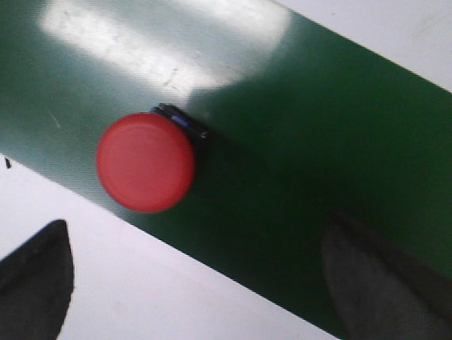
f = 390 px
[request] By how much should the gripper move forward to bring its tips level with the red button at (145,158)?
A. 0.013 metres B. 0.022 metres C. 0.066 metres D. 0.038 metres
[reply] D. 0.038 metres
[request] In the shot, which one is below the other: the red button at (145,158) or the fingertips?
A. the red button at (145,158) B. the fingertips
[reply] B. the fingertips
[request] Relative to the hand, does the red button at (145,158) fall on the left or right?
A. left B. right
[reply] A. left
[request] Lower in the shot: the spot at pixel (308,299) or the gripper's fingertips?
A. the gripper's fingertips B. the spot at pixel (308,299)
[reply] B. the spot at pixel (308,299)
